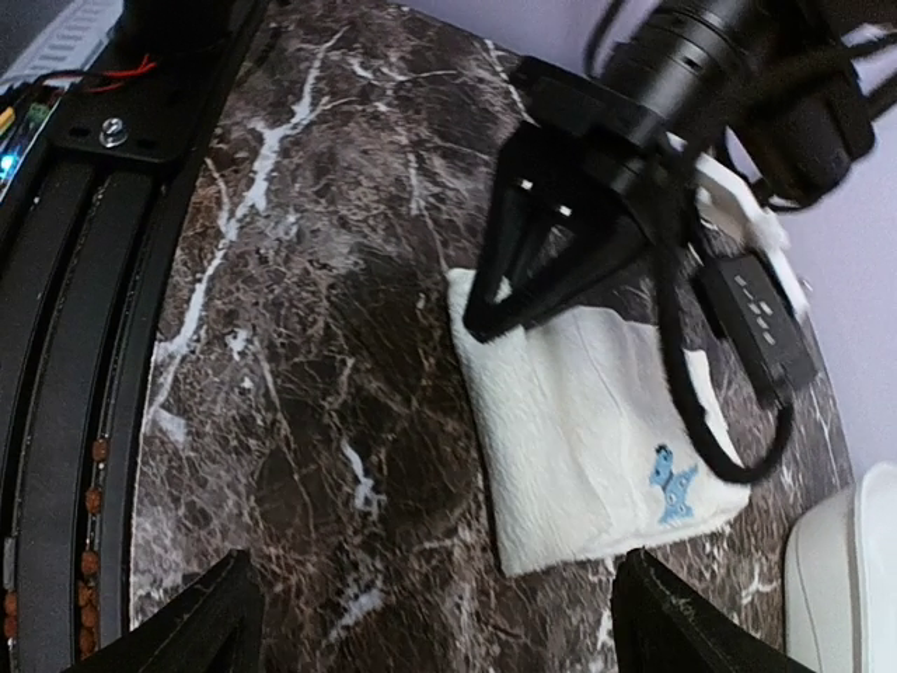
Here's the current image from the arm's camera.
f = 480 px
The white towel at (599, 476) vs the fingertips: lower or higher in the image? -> higher
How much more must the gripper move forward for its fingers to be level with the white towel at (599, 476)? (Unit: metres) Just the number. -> 0.094
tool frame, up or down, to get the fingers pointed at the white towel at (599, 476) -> down
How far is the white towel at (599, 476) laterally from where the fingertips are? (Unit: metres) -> right by 0.073
